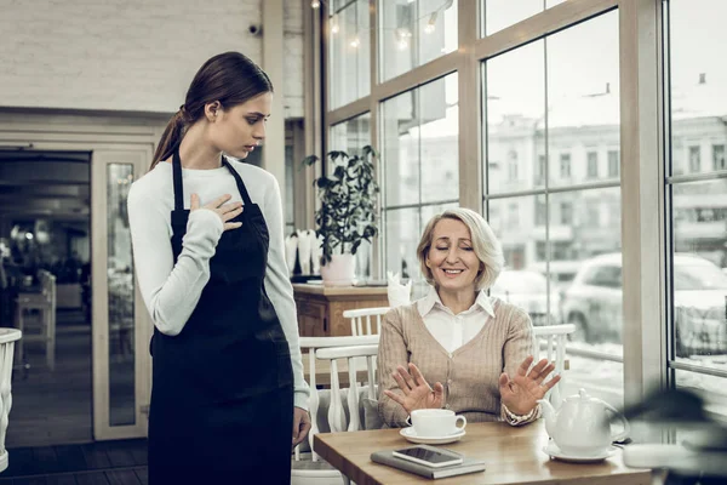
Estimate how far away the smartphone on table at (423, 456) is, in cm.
178.4
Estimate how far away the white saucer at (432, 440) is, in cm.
199.6
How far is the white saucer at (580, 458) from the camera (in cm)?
182.1
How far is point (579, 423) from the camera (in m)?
1.805
